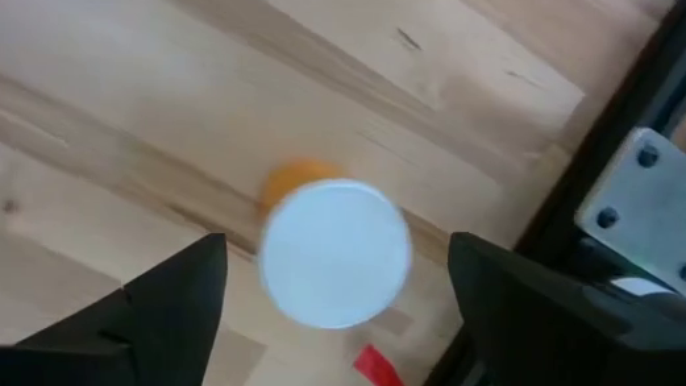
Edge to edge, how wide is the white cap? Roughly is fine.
about 4 cm

